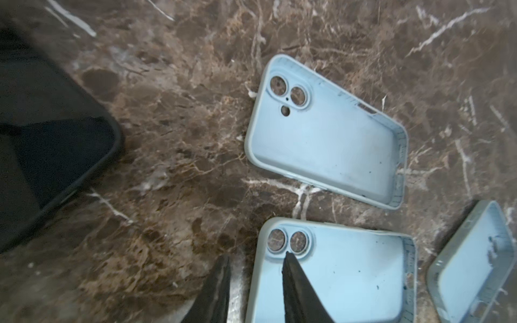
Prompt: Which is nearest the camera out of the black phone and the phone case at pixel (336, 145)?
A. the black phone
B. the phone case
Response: A.

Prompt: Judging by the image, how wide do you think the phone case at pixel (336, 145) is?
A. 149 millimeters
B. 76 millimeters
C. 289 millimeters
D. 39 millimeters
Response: B.

